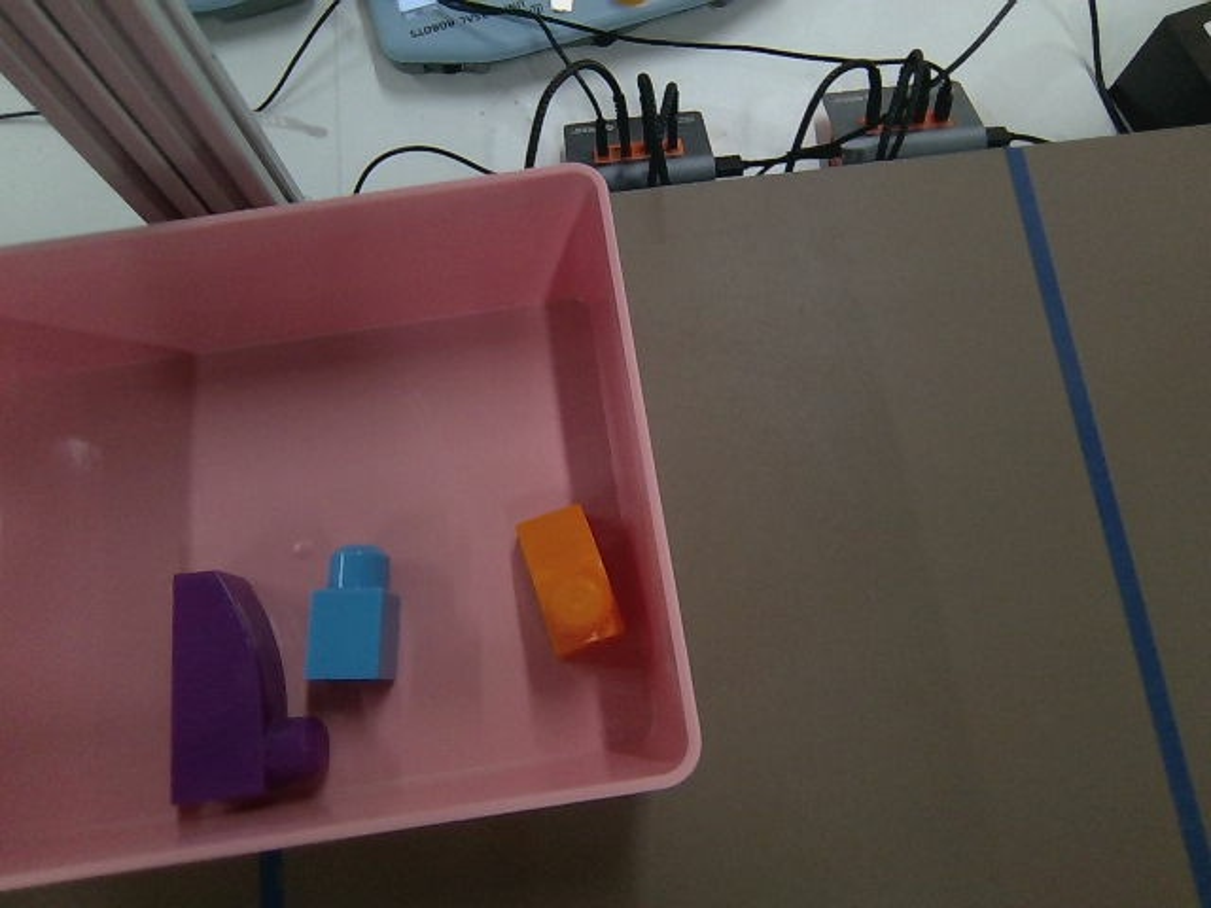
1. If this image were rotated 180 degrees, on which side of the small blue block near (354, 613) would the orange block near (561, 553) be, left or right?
Left.
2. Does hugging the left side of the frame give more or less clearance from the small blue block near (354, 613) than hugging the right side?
Less.
